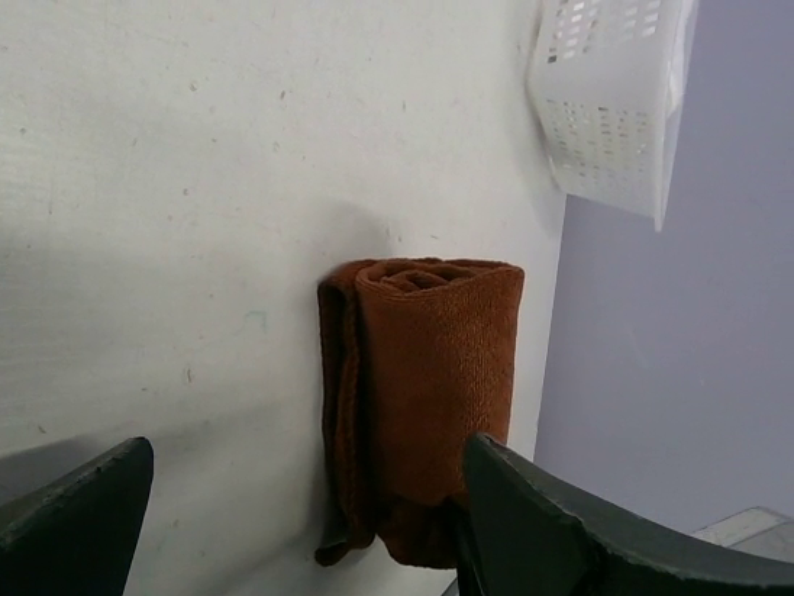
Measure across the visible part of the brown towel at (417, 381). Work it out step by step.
Actual size ≈ 14.6 cm
Edges: (413, 564), (421, 259)
Size in the image = √((421 − 413)² + (564 − 259)²) = 305 px
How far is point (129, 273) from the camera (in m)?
0.16
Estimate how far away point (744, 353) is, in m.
0.64
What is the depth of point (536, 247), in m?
0.57
